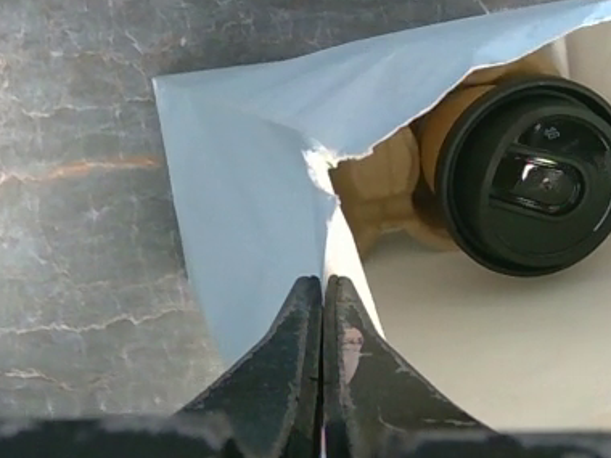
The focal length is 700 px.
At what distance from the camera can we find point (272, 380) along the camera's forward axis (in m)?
0.091

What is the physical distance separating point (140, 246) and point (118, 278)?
2.1 cm

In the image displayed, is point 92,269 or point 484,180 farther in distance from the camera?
point 92,269

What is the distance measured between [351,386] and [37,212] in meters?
0.303

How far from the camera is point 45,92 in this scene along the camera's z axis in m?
0.345

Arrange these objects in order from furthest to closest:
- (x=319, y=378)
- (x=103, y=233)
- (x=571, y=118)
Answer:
1. (x=103, y=233)
2. (x=571, y=118)
3. (x=319, y=378)

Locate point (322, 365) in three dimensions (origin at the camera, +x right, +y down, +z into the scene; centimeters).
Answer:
(0.3, 2.0, 10.1)

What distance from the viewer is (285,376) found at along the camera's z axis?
0.092 m

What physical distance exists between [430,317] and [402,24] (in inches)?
6.81

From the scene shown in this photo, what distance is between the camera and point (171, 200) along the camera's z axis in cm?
37.3

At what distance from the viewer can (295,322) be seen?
4.51 inches

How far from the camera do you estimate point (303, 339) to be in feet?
0.350

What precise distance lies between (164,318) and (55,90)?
132 millimetres

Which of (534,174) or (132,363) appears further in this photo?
(132,363)

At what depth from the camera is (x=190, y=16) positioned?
35.8 cm

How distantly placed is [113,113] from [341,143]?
0.242 metres

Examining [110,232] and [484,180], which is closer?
[484,180]

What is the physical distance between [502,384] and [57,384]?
9.22 inches

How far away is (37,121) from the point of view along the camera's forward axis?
0.347m

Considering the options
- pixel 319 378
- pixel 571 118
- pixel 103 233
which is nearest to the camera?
pixel 319 378

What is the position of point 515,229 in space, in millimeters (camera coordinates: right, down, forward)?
(89, 0, 292)

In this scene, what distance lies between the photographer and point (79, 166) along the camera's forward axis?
35.6 centimetres

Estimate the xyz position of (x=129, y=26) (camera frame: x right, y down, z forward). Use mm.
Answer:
(-89, -102, 351)
